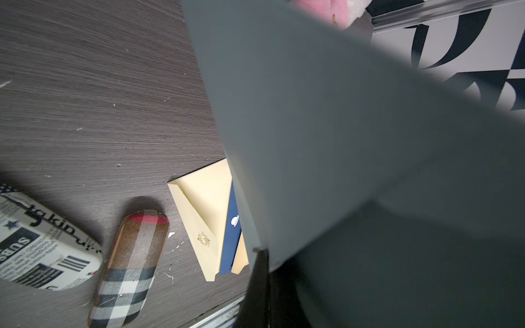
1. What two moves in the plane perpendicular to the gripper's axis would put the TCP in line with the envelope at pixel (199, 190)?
4.5 inches left and 3.9 inches down.
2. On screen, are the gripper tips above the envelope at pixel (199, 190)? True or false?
False.
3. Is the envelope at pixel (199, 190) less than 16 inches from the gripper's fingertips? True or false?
True.
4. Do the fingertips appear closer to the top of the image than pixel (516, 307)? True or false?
True.
